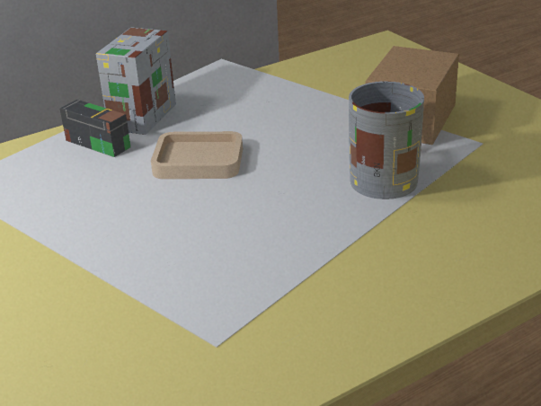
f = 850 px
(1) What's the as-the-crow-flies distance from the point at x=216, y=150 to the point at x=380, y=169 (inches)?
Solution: 8.1
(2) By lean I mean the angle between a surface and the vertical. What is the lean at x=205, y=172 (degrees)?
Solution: 0
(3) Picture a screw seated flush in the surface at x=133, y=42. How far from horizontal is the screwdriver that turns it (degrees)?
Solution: 90
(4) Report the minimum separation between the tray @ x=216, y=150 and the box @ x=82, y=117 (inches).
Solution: 1.4
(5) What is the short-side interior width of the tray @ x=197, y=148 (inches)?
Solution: 2.6
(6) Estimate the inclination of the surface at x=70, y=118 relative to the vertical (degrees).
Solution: 0
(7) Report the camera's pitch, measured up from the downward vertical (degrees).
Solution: 58
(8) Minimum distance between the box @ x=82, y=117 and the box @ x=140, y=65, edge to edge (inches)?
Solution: 0.7
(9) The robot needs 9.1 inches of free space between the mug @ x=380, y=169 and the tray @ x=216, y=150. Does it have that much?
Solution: no
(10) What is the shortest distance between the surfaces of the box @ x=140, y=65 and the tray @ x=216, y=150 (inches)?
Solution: 1.5
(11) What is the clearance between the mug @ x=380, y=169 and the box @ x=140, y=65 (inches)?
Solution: 10.2
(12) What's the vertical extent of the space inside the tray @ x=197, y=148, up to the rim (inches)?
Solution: 0.4
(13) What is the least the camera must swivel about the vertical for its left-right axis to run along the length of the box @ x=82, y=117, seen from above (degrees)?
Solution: 35
